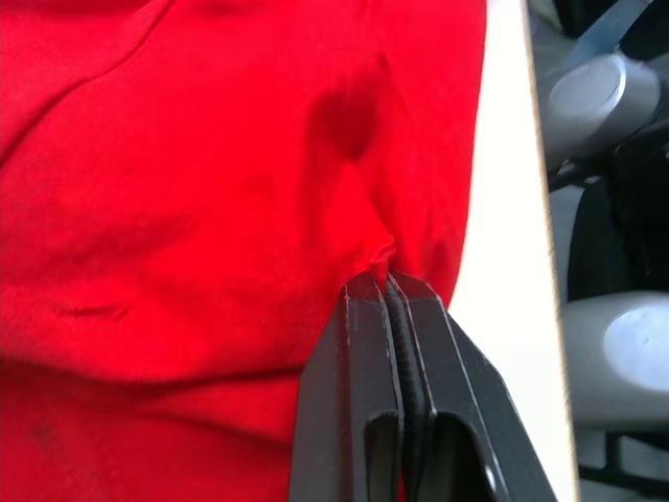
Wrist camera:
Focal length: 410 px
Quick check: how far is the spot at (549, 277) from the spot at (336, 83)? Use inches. 3.8 in
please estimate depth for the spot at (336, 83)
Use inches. 4.6 in
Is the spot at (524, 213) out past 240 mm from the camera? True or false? false
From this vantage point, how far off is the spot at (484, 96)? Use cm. 17.3 cm
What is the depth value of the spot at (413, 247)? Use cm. 10.3 cm
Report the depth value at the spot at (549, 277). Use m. 0.140 m
